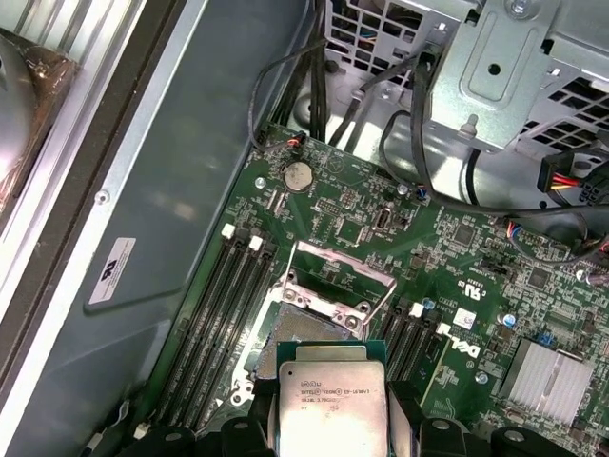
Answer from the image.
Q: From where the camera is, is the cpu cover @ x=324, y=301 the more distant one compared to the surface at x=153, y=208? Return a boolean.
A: true
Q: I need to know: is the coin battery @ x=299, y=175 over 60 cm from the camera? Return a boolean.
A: false
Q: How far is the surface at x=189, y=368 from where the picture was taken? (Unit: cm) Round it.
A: 26 cm
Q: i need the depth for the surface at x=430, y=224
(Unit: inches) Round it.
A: 10 in
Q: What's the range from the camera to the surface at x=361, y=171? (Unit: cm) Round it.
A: 27 cm
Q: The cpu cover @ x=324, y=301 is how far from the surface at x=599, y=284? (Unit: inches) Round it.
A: 7 in
